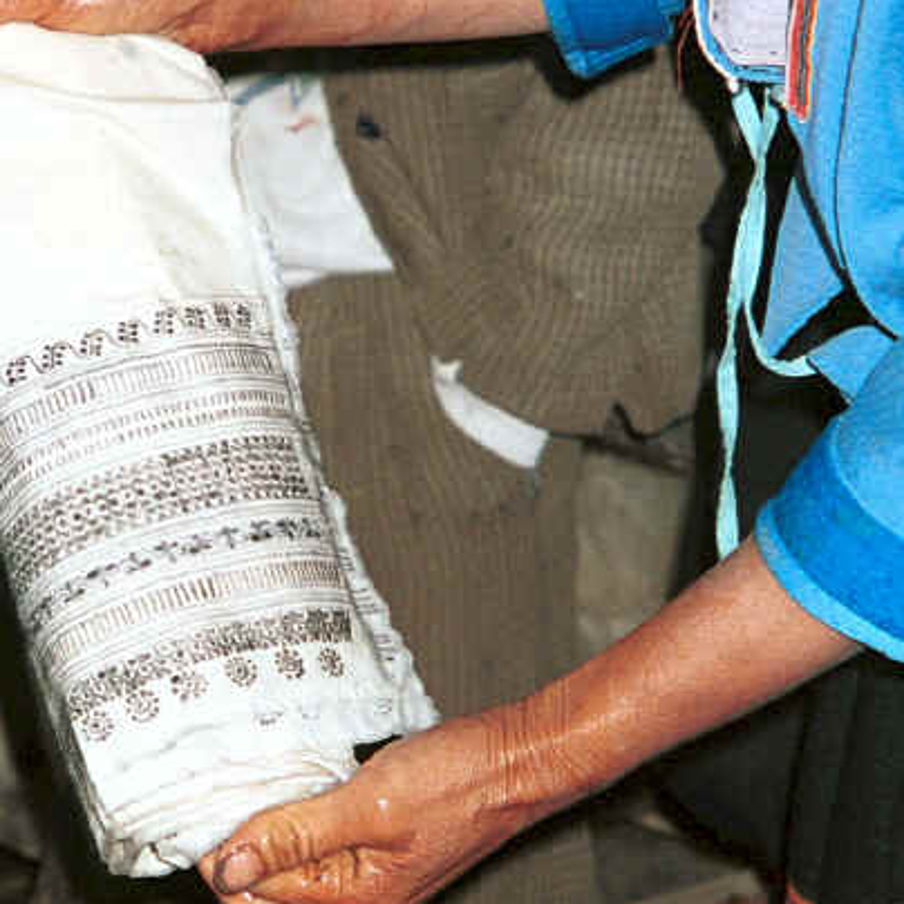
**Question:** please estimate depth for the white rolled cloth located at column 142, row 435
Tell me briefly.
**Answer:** About 85.2 centimeters from the camera.

